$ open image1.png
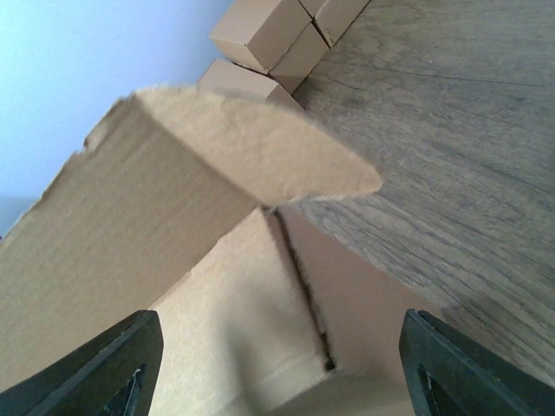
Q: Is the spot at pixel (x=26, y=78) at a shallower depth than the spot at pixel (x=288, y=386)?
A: No.
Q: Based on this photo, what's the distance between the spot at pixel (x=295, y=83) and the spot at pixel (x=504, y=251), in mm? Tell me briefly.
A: It comes to 371 millimetres.
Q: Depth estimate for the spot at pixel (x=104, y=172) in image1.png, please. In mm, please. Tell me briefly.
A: The depth is 101 millimetres.
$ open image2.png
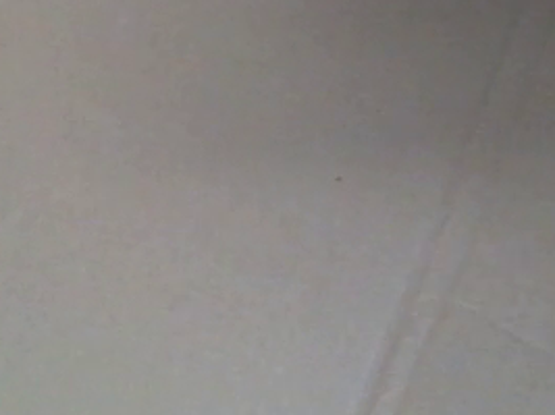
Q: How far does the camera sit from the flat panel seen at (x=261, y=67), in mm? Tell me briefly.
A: It's 194 millimetres away.
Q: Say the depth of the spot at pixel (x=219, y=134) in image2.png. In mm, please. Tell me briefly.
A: The camera is 201 millimetres from the spot at pixel (x=219, y=134) in image2.png.
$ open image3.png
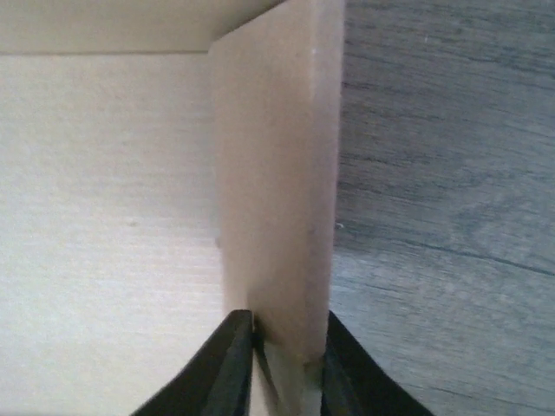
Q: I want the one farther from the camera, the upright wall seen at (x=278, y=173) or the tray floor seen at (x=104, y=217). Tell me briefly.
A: Probably the tray floor.
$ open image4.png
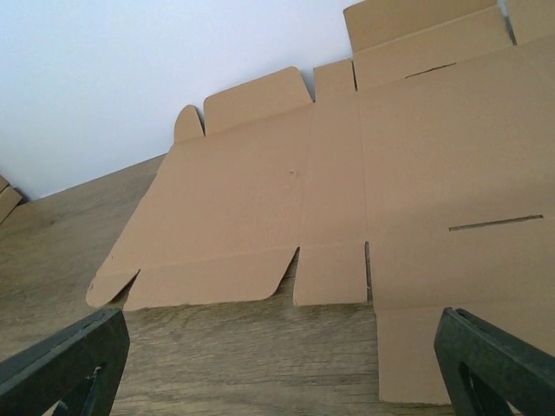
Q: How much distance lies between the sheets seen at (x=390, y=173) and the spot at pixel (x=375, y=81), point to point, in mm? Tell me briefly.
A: They're about 187 millimetres apart.
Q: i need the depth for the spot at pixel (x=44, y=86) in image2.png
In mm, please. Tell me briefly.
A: The depth is 230 millimetres.
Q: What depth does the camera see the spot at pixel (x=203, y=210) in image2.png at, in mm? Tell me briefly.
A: About 205 millimetres.
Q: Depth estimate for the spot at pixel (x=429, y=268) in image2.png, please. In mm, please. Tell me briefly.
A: I'd say 176 millimetres.
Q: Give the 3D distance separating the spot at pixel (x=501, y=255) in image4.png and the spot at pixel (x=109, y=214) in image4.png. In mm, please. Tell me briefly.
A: Straight line: 465 millimetres.
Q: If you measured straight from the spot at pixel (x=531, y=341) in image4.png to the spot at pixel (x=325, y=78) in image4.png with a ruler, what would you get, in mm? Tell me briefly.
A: Straight line: 398 millimetres.
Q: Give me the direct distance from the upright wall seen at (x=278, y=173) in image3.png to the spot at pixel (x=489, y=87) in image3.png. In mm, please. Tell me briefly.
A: The distance is about 83 millimetres.
